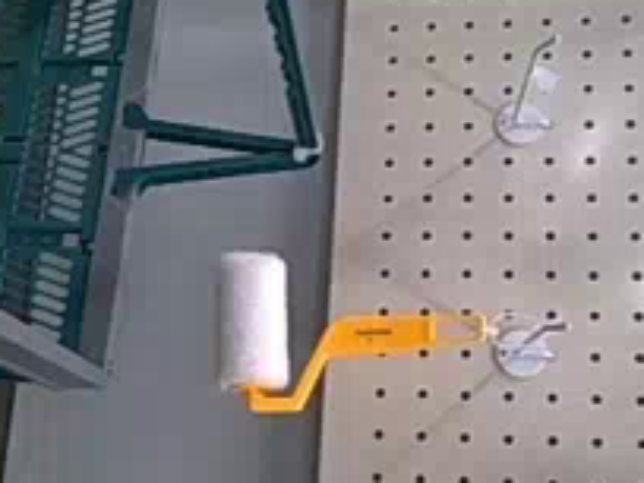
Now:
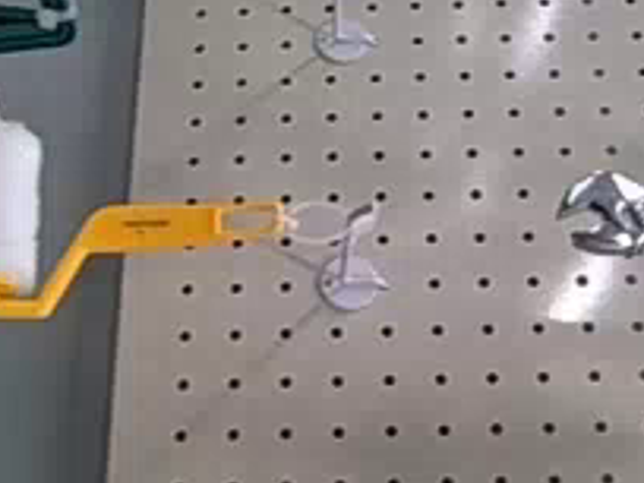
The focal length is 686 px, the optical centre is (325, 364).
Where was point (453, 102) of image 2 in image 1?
[619, 186]
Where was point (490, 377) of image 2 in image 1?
[641, 443]
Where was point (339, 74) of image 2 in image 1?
[516, 156]
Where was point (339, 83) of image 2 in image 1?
[515, 165]
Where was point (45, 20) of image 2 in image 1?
[299, 155]
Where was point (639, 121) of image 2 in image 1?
out of view
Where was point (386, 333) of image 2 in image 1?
[551, 399]
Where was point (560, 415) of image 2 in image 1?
out of view
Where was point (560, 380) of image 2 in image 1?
out of view
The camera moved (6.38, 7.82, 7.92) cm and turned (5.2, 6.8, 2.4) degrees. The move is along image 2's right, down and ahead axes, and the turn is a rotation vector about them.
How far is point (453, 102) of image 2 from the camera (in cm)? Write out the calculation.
In image 1: (619, 186)
Lens distortion: small
With the camera's turn undone = (619, 186) rotated by (-5.2, -6.8, -2.4) degrees = (516, 247)
Shift in y = 247 - 102 = 145 px
Pixels from centre = 247 - 364 = -117 px
Depth = (focal length * move down - pixels from centre * move ahead) / shift = (686 * 7.82 - (-117) * 7.92) / 145 = (5364.52 - (-926.64)) / 145 = 6291.16 / 145 = 43.4 cm
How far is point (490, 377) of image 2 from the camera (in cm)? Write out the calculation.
In image 1: (641, 443)
Lens distortion: small
With the camera's turn undone = (641, 443) rotated by (-5.2, -6.8, -2.4) degrees = (555, 491)
Shift in y = 491 - 377 = 114 px
Pixels from centre = 491 - 364 = 127 px
Depth = (focal length * move down - pixels from centre * move ahead) / shift = (686 * 7.82 - 127 * 7.92) / 114 = (5364.52 - 1005.84) / 114 = 4358.68 / 114 = 38.2 cm
